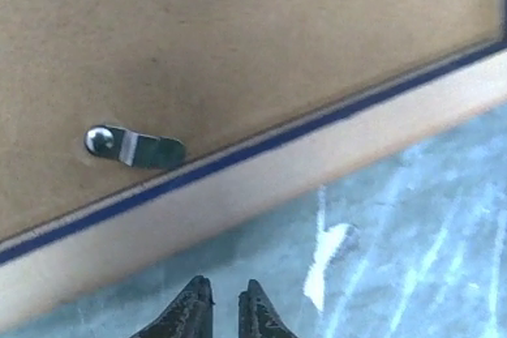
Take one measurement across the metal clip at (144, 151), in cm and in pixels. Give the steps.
Physical size ≈ 2.3 cm
Opposite edges: (85, 138), (183, 160)
Size in the image = √((183 - 85)² + (160 - 138)²) = 100 px
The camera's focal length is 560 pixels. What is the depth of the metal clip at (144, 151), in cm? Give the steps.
Depth = focal length × physical size / size in the image = 560 × 2.3 / 100 = 12.9 cm
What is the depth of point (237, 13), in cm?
12.4
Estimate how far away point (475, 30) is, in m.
0.154
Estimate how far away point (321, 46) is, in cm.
13.7
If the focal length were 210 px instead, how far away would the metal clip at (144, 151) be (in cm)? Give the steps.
Depth = focal length × physical size / size in the image = 210 × 2.3 / 100 = 4.8 cm
